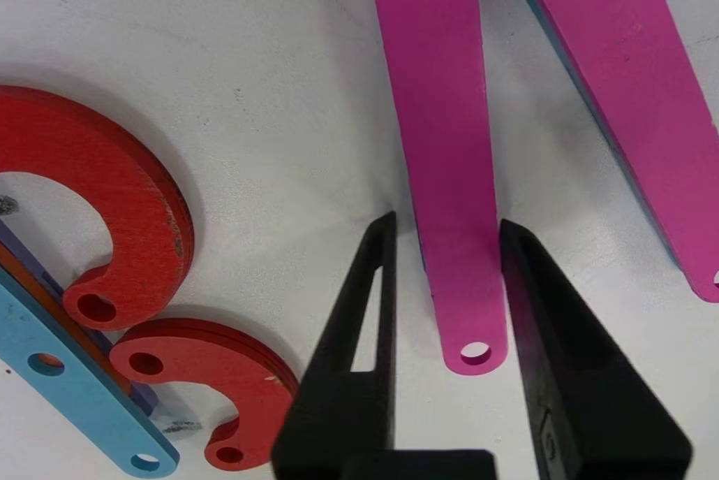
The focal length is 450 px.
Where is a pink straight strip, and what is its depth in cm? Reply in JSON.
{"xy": [428, 26], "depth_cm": 8.9}
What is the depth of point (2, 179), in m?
0.112
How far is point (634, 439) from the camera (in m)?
0.064
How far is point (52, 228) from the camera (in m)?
0.120
